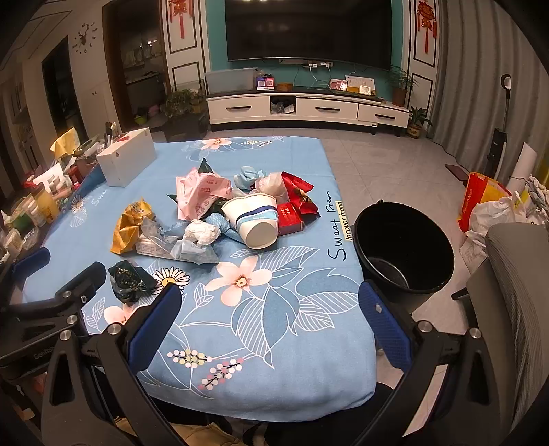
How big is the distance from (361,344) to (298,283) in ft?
0.413

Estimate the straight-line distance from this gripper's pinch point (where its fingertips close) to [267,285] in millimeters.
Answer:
174

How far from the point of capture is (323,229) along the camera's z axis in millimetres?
368

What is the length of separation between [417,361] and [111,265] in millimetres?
451

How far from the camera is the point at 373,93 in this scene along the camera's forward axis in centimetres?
172.2

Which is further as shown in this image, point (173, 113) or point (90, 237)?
point (173, 113)

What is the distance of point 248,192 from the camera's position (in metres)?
0.425

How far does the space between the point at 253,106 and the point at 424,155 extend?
170.8 cm

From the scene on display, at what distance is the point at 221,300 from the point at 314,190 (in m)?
0.301

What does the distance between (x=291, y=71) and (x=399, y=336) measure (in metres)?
2.276

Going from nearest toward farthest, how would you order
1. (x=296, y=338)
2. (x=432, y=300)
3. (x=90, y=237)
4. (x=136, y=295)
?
(x=296, y=338)
(x=136, y=295)
(x=90, y=237)
(x=432, y=300)

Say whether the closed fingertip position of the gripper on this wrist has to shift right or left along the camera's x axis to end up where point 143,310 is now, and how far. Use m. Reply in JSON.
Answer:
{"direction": "left", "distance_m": 0.059}

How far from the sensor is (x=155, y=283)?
0.281 m

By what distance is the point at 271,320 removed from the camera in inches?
10.06

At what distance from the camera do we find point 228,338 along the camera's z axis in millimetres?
238

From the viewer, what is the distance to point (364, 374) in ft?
0.627

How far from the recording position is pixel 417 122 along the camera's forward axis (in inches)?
73.38

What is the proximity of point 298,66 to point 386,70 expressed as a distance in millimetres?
946

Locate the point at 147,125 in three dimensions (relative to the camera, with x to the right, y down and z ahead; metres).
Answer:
(-1.909, -1.500, 2.585)

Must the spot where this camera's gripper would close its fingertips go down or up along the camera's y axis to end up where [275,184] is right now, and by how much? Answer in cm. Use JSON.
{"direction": "up", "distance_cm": 10.5}

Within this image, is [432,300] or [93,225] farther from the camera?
[432,300]

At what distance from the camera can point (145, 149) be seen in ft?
1.865

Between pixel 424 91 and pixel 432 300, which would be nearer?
pixel 432 300

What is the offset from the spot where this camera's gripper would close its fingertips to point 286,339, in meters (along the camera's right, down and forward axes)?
(0.017, 0.109, 0.107)

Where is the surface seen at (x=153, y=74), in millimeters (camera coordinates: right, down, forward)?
(-2091, -2634, 2603)

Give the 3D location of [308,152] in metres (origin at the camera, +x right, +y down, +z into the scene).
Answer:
(0.108, -0.206, 0.588)

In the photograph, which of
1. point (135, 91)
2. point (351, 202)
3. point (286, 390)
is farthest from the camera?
point (135, 91)
